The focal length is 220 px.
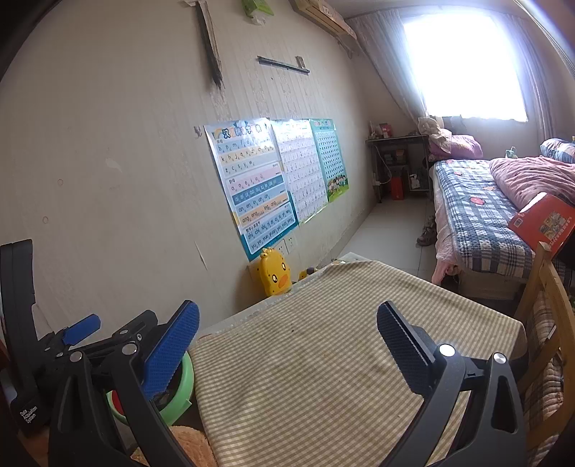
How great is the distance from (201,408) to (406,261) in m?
1.367

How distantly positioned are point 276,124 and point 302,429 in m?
1.183

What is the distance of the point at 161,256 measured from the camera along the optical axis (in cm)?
62.3

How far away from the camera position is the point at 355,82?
205.4cm

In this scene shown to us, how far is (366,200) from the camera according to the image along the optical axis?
2095 millimetres

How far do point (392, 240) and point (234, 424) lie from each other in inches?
64.09

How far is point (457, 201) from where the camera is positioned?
68.3 cm

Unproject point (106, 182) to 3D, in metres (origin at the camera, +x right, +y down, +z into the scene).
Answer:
(-0.521, -0.172, 0.456)

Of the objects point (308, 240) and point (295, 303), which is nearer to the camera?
point (295, 303)

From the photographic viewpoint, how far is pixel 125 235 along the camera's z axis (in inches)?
20.49

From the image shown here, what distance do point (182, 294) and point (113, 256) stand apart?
0.275 metres

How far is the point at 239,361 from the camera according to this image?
0.389 metres

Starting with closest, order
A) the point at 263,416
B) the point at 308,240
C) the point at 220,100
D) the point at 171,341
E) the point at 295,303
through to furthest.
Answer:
the point at 171,341
the point at 263,416
the point at 295,303
the point at 220,100
the point at 308,240

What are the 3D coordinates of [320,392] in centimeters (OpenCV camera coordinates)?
(5.1, 23.9, 29.0)

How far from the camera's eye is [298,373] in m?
0.337

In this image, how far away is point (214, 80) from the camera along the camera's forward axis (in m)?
0.699

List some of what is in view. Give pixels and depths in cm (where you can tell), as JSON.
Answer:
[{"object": "bed", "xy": [484, 208]}, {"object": "bin", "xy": [179, 387], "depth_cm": 30.6}, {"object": "orange box", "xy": [542, 223]}, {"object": "wooden chair", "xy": [561, 309]}]

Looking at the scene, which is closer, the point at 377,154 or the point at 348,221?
the point at 348,221
